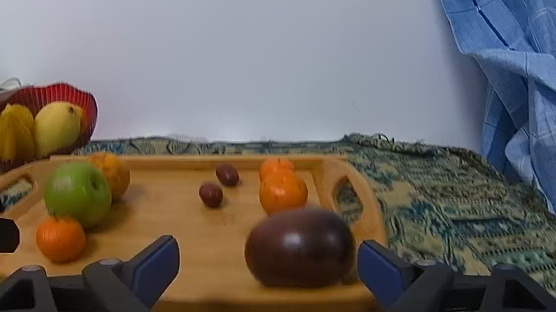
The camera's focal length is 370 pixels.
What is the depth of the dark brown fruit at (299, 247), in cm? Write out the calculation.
Physical size ≈ 4.4 cm
Edge pixels: (299, 209), (299, 286)
Size in pixels = 286 - 209 = 77 px
Distance = focal length × physical size / size in pixels = 370 × 4.4 / 77 = 21.1 cm
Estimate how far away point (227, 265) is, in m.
0.25
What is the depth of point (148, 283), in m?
0.10
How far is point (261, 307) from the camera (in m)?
0.19
